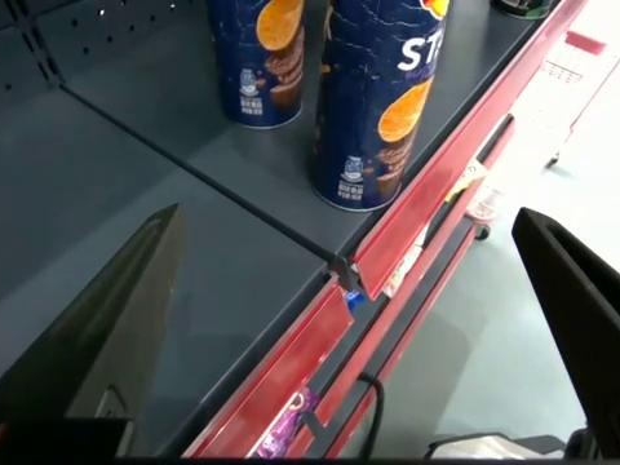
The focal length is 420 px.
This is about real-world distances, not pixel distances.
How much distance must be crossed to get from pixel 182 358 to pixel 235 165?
14.8cm

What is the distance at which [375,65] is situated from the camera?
224 millimetres

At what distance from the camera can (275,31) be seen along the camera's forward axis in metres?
0.289

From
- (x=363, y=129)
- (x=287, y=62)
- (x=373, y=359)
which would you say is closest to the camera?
(x=363, y=129)

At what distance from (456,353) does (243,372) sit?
111.0 cm

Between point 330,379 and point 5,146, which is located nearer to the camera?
point 5,146

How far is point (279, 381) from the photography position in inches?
9.36

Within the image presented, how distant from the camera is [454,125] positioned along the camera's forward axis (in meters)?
0.363

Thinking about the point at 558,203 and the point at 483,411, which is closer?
the point at 483,411

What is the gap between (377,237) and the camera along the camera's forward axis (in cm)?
28.7

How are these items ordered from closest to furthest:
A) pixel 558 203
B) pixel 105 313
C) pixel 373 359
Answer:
pixel 105 313
pixel 373 359
pixel 558 203

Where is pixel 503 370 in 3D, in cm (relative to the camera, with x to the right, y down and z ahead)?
(54.7, 39.1, 119.0)

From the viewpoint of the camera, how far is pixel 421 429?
1.063 meters

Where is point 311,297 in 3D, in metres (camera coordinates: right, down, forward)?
(0.001, 0.040, 0.262)

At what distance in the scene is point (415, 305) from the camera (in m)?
1.188

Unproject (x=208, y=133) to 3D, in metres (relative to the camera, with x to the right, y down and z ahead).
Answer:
(-0.080, -0.077, 0.341)

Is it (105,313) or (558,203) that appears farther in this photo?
(558,203)

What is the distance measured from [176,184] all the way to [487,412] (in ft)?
3.642

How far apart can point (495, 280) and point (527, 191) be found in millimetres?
422

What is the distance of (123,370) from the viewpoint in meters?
0.086

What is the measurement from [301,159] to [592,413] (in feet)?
0.853

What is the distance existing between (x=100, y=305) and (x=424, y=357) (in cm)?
119.7

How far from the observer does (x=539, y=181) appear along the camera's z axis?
62.94 inches
